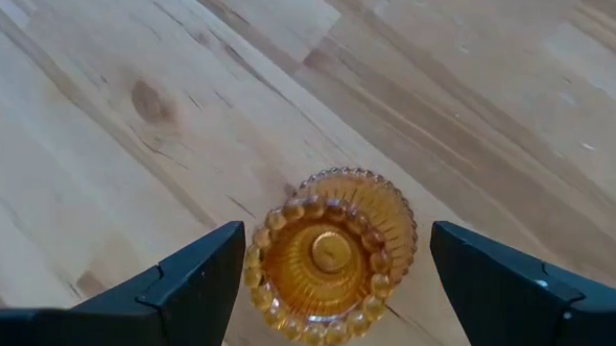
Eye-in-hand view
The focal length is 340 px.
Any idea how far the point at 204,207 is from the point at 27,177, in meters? 0.129 m
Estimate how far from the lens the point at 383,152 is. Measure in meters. 0.177 m
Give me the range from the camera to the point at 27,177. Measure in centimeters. 22.2 cm
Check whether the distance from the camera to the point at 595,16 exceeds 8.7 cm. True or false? true
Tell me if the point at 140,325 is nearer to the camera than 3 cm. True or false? false
